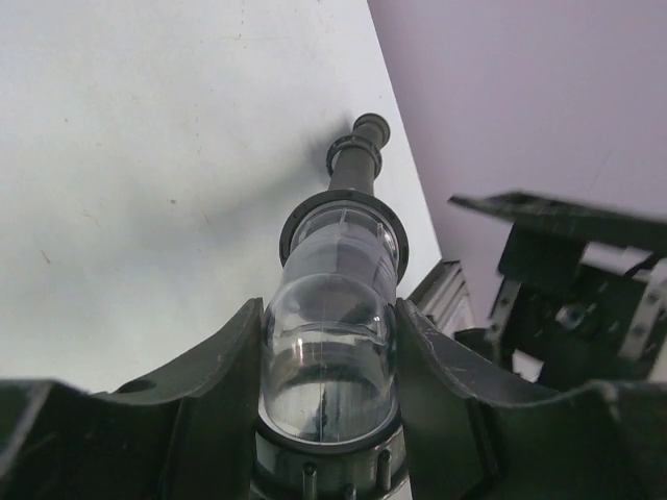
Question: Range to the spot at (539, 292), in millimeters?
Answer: I'd say 269 mm.

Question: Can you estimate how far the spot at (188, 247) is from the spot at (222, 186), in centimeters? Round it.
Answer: About 7 cm apart.

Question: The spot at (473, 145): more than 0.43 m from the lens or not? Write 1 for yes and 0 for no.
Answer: 1

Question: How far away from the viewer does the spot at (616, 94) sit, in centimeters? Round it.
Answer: Roughly 63 cm from the viewpoint.

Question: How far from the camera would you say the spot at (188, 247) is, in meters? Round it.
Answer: It's roughly 0.34 m from the lens.

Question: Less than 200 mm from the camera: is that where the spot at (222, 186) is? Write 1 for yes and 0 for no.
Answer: 0

